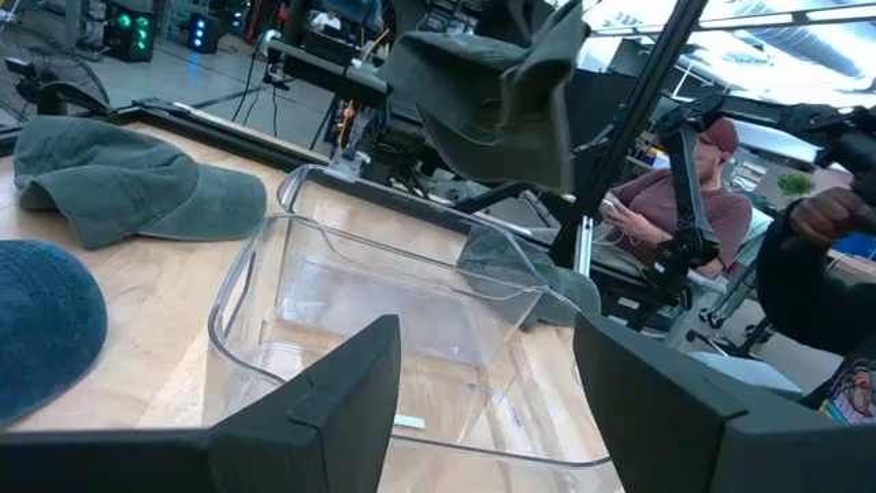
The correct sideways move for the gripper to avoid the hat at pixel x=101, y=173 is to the right.
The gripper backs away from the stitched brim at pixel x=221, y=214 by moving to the right.
